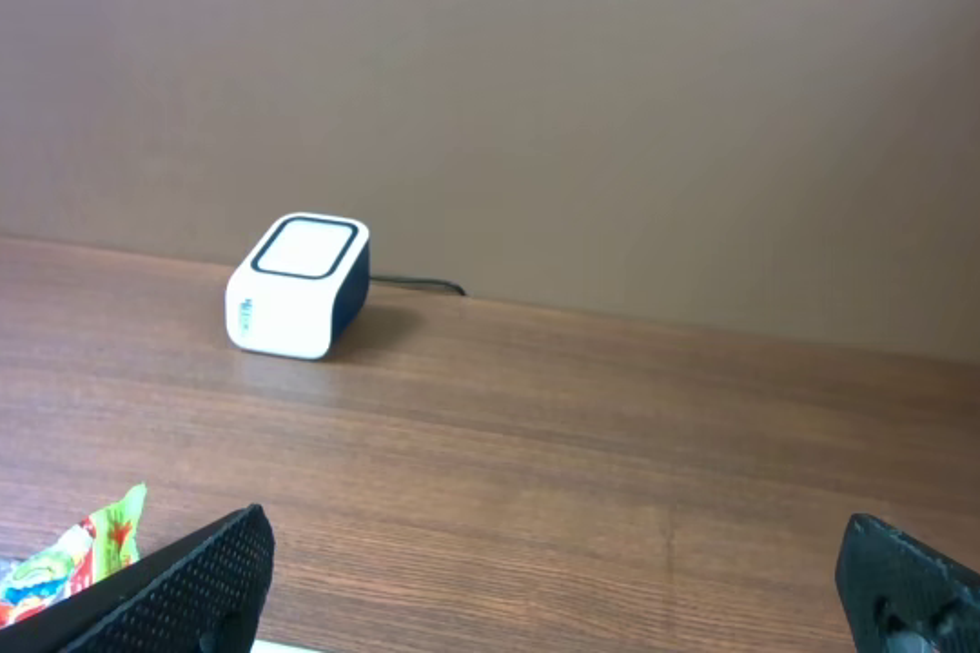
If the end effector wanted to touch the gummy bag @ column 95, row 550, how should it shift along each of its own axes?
8.3 inches to the left, 5.2 inches down, 4.9 inches forward
